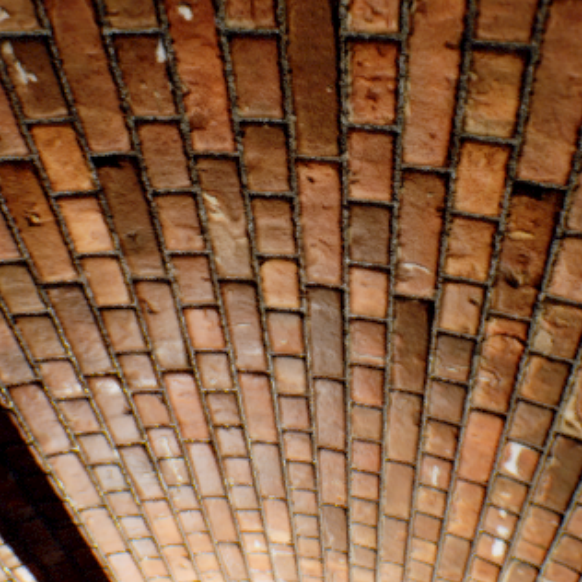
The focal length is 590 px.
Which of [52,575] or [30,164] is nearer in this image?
[30,164]

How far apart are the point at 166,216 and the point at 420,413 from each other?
0.77 meters

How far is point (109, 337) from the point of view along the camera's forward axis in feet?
4.70

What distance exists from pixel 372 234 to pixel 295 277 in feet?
0.69

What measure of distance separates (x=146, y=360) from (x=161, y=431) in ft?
1.02

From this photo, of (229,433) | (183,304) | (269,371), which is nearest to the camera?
(183,304)

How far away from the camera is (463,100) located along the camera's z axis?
85 centimetres

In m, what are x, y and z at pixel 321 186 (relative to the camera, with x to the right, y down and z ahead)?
(0.06, -0.19, 1.05)

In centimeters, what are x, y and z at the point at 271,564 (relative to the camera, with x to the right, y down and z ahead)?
(-6, 94, 232)

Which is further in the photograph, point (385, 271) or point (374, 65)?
point (385, 271)

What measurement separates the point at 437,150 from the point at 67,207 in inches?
27.9

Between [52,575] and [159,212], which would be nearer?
[159,212]

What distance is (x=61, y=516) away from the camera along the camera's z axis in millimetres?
1993

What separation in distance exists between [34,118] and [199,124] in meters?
0.29

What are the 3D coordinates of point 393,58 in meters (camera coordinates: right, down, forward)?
(0.15, -0.35, 0.83)

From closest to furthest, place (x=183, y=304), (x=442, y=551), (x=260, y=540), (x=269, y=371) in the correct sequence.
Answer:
(x=183, y=304) → (x=269, y=371) → (x=442, y=551) → (x=260, y=540)

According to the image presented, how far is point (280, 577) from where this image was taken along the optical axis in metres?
2.40

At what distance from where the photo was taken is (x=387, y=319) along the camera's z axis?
1261mm

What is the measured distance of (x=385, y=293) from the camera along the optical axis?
1.21 meters

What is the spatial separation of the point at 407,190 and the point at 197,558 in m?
1.78

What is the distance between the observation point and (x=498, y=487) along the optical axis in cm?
157

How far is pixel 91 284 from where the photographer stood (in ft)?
4.28

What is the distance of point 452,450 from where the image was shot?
153 cm
